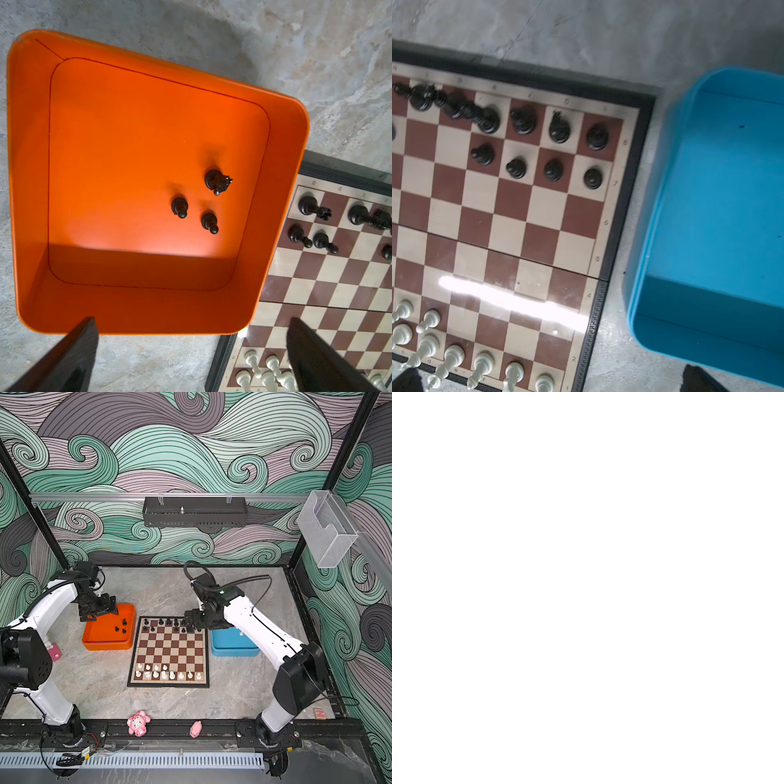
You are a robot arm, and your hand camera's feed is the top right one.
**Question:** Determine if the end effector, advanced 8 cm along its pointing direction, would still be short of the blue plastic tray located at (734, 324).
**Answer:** Yep.

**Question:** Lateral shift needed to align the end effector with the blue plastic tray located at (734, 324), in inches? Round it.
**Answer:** right: 6

